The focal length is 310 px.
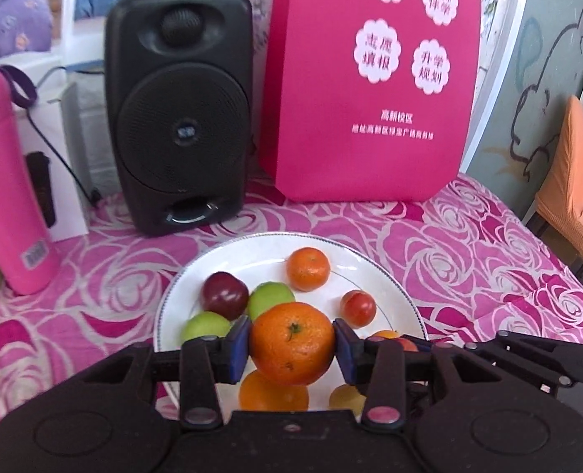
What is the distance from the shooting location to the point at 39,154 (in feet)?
0.651

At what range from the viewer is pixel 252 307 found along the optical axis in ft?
0.692

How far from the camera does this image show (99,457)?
0.039m

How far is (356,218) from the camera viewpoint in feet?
1.160

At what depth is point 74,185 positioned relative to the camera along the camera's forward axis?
0.239 metres

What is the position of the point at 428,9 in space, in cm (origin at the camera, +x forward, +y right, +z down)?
(26.2, 15.8, -26.8)

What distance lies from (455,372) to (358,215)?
0.297 meters

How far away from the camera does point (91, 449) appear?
0.131 feet

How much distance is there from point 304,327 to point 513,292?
1.138 ft

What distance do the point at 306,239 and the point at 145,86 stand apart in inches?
7.52

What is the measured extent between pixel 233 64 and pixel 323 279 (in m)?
0.194

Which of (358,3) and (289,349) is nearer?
(289,349)

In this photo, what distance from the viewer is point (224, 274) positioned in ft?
0.731

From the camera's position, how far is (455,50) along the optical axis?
1.004 ft

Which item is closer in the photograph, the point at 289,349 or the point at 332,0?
the point at 289,349

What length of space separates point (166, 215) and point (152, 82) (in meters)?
0.130

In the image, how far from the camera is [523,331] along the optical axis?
27.2 centimetres

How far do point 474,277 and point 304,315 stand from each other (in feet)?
0.951

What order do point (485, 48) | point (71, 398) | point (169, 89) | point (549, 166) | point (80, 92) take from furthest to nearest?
point (549, 166), point (485, 48), point (80, 92), point (169, 89), point (71, 398)

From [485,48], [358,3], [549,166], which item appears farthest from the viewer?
[549,166]

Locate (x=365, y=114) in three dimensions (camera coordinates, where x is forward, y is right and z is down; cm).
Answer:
(31.1, 8.0, -13.3)

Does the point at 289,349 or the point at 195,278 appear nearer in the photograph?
the point at 289,349

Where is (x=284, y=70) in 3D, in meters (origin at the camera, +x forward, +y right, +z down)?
(0.245, -0.007, -0.147)
